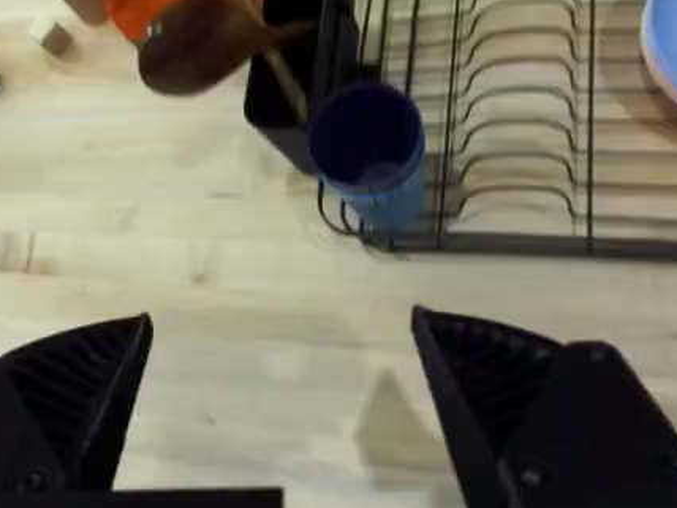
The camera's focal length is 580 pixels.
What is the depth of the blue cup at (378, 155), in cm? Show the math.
Actual size ≈ 7.6 cm
Edge pixels: (314, 158), (425, 154)
Size in the image = sqrt((425 - 314)^2 + (158 - 154)^2) = 111 px
Distance = focal length * actual size / size in the image = 580 * 7.6 / 111 = 39.7 cm
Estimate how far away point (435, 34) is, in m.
0.531
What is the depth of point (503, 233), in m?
0.469
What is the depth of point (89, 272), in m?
0.583
